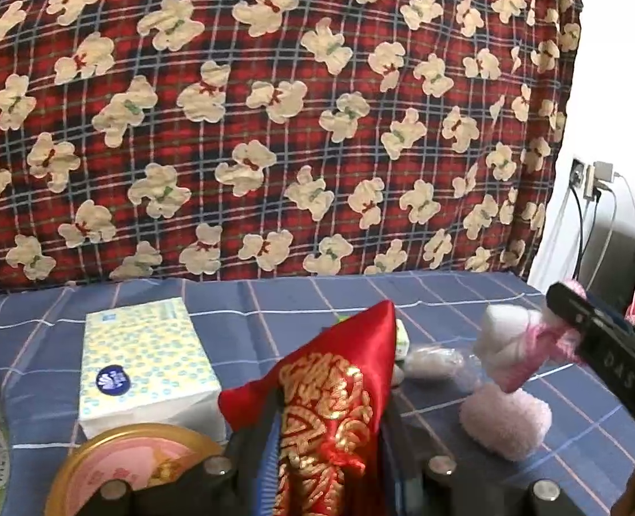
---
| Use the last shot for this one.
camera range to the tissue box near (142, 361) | 7.9 inches |
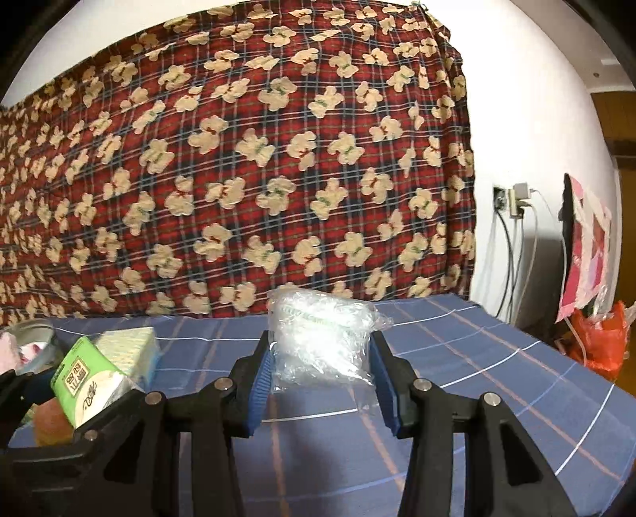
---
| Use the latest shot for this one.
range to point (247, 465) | 6.1 inches |
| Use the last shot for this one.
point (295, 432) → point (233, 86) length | 21.9 inches |
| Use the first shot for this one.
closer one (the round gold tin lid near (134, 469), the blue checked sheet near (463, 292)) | the round gold tin lid |
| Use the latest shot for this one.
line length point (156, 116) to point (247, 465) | 22.7 inches |
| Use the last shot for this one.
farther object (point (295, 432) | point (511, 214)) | point (511, 214) |
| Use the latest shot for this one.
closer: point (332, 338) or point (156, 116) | point (332, 338) |
